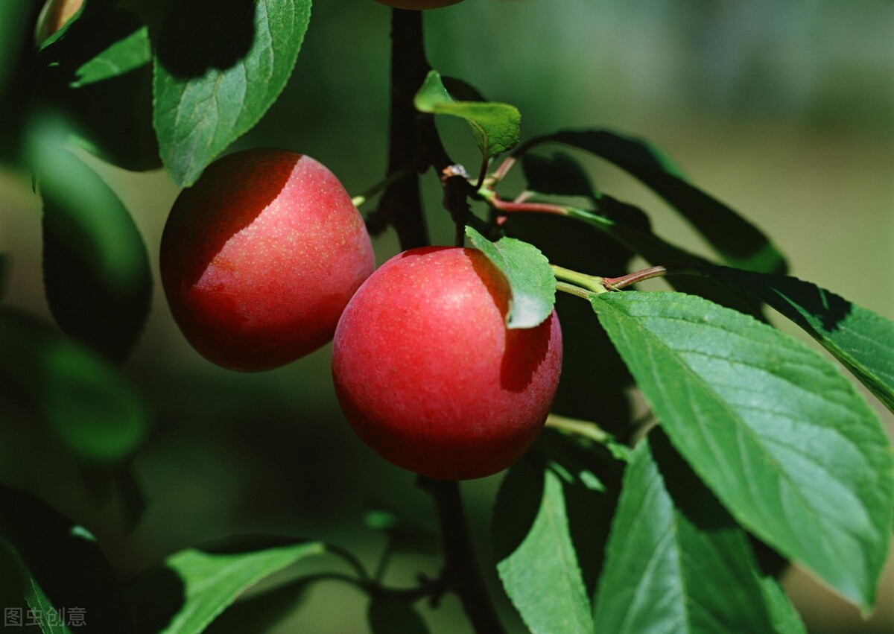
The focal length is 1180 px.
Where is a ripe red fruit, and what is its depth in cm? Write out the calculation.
Position in the image: (443, 366)
Edge pixels: (377, 271), (511, 463)
Apparent span = √((511 − 377)² + (463 − 271)²) = 234 px
Actual span ≈ 4.2 cm
Distance = focal length × actual span ÷ apparent span = 1180 × 4.2 ÷ 234 = 21.2 cm
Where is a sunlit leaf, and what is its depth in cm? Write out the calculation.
Position in the image: (531, 546)
Edge pixels: (518, 463), (558, 630)
Apparent span = √((558 − 518)² + (630 − 463)²) = 172 px
Actual span ≈ 3.5 cm
Distance = focal length × actual span ÷ apparent span = 1180 × 3.5 ÷ 172 = 24.0 cm
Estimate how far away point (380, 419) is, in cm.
21.3
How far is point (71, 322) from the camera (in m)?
0.254
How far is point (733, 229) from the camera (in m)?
0.295
